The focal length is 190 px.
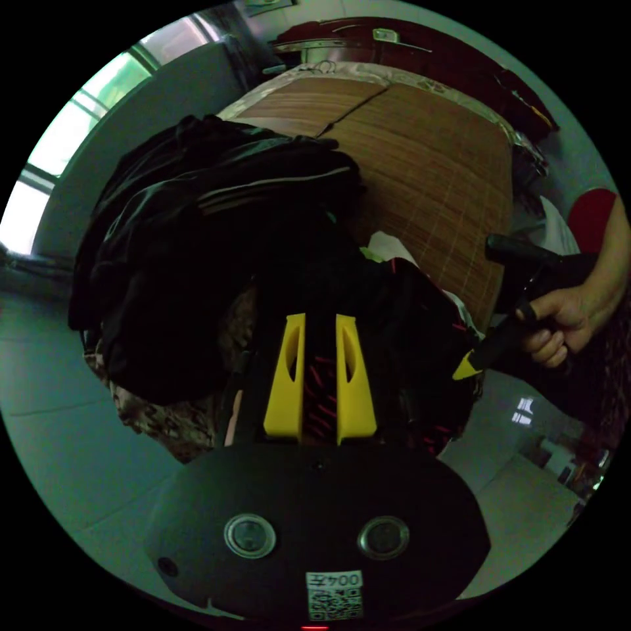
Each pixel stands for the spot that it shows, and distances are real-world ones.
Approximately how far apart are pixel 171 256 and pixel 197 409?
0.273 metres

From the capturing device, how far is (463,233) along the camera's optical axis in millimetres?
509

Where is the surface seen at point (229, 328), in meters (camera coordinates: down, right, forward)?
(0.013, -0.148, 0.295)

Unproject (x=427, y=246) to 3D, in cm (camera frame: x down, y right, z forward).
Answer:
(-25.0, 37.6, 53.4)

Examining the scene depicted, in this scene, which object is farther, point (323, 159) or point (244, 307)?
point (323, 159)

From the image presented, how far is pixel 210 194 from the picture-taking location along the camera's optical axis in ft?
0.961

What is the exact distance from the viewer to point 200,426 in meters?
0.293

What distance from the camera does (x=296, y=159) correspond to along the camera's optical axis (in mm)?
376

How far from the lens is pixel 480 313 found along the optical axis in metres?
0.488

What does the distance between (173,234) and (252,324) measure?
205 millimetres

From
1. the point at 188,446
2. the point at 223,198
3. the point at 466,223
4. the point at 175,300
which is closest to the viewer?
the point at 175,300

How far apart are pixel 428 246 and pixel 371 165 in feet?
1.376

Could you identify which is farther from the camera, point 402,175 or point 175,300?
point 402,175

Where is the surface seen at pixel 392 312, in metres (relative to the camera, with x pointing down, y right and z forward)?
(-0.014, 0.127, 0.298)

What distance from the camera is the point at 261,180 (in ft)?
1.119

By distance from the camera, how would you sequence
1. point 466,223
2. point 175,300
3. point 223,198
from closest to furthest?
1. point 175,300
2. point 223,198
3. point 466,223

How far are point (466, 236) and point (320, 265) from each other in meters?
0.599

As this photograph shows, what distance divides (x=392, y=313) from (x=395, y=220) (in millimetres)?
451

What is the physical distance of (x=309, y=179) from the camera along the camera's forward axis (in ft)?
1.356

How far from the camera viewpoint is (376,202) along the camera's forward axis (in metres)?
0.571

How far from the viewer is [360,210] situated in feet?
1.890

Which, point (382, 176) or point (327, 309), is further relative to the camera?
point (382, 176)

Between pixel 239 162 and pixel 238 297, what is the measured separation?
328 mm
